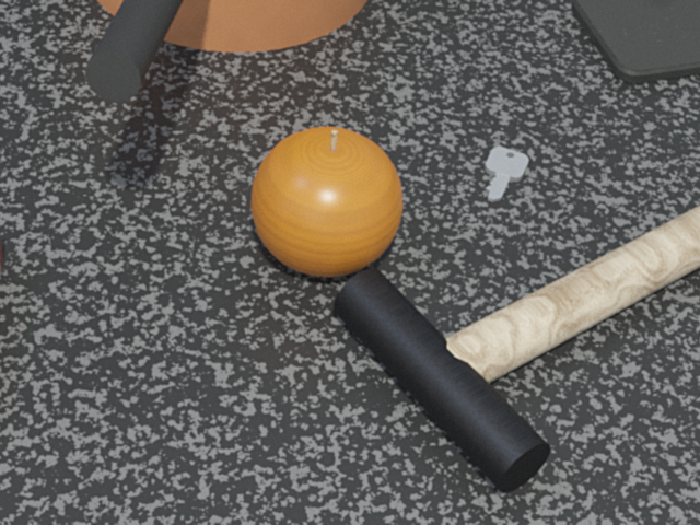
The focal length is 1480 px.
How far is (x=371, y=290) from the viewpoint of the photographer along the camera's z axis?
62.3cm

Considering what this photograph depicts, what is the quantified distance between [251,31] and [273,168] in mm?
150

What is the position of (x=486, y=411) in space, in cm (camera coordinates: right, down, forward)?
(5.4, 5.9, 58.4)

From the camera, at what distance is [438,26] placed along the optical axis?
0.797 metres

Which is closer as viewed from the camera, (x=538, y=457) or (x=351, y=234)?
(x=538, y=457)

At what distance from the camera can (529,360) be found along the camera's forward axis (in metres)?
0.628

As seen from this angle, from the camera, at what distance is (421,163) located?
72.0cm

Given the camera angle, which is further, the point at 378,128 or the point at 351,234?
the point at 378,128

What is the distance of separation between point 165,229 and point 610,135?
0.768ft

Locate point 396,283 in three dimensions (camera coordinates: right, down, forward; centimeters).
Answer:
(2.1, 1.0, 66.3)

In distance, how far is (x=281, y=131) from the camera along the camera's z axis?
726mm

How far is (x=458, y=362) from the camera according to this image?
0.600 meters

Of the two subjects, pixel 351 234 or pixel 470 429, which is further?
pixel 351 234

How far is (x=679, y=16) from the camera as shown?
81.0 cm

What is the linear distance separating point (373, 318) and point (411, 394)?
36 mm

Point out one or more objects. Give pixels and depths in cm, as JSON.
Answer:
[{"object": "hammer", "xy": [545, 322], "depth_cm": 62.4}, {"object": "key", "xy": [503, 170], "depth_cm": 71.8}]

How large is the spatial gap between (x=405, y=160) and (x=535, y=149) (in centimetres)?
6.7

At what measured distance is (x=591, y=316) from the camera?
2.091 ft
